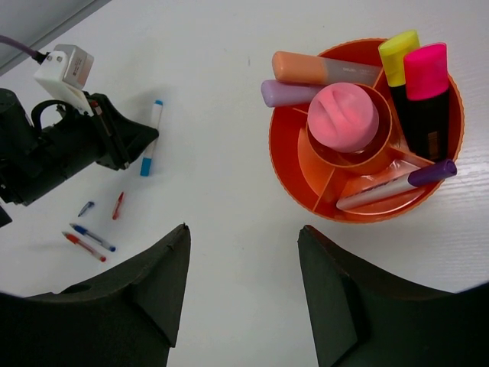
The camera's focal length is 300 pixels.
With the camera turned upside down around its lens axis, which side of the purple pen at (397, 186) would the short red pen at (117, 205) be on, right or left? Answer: right
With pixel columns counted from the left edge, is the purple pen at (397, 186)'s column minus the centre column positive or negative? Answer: positive
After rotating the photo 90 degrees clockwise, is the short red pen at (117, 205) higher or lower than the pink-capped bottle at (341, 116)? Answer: higher
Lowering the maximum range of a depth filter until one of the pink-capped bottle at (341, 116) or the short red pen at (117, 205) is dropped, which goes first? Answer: the short red pen
